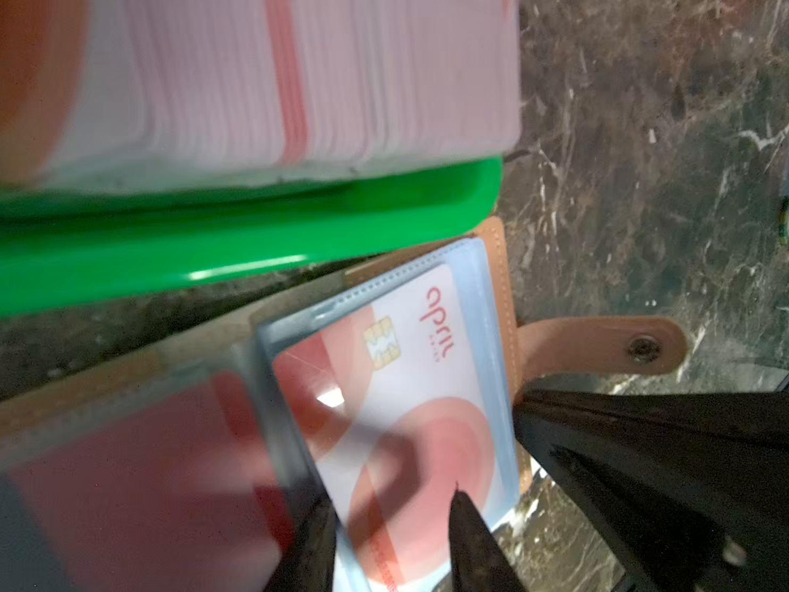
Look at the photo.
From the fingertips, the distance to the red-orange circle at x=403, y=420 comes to 22 mm.
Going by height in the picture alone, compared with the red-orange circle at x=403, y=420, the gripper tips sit lower.
